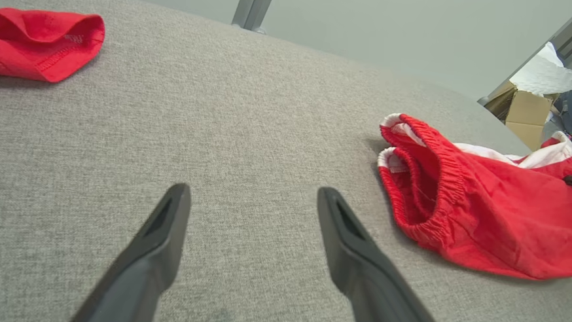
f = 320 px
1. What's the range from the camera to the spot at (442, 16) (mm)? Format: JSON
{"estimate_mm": 795}
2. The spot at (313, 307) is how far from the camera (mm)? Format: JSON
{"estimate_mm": 167}
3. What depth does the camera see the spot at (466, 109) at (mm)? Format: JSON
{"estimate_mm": 512}
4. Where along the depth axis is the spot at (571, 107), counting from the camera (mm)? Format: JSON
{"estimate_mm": 2031}
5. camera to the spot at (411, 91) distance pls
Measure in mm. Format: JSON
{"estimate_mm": 445}
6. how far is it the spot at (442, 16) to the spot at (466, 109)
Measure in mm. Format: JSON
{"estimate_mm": 393}
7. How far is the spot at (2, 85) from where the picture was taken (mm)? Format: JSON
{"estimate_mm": 157}
